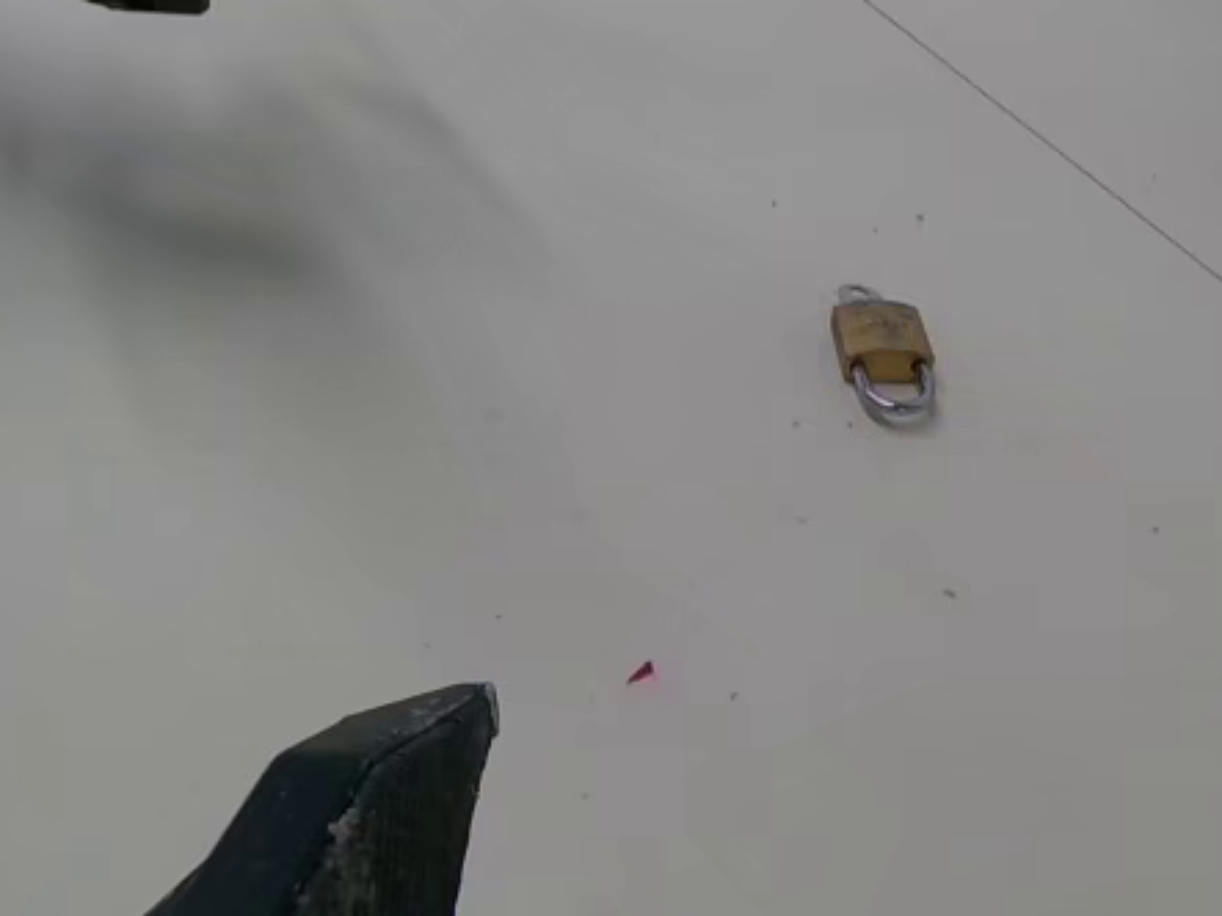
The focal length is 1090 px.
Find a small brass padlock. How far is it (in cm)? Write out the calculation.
Location: (878, 340)
Opposite edges: (839, 355), (933, 355)
Span in the image = 933 - 839 = 94 px
True span ≈ 2.5 cm
Distance from the camera = focal length · true span / span in the image = 1090 · 2.5 / 94 = 29.0 cm
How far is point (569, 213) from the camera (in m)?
0.32
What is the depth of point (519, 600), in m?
0.23
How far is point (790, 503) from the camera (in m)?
0.25
